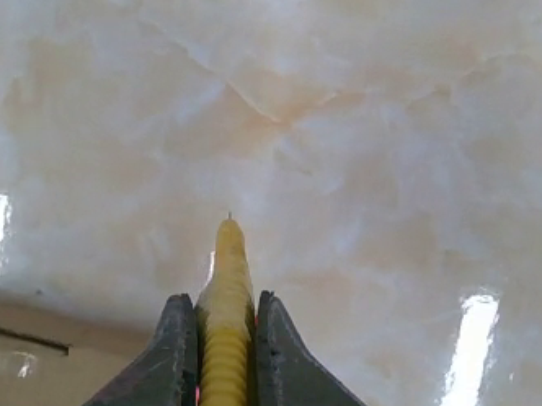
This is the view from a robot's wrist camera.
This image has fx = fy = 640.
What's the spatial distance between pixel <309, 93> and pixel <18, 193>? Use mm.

131 millimetres

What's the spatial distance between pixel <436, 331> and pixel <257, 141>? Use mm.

108 millimetres

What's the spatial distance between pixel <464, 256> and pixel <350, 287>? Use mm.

48 millimetres

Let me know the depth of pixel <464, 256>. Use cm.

26.3 centimetres

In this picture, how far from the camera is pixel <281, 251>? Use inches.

10.5 inches

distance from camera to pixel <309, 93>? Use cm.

26.6 centimetres

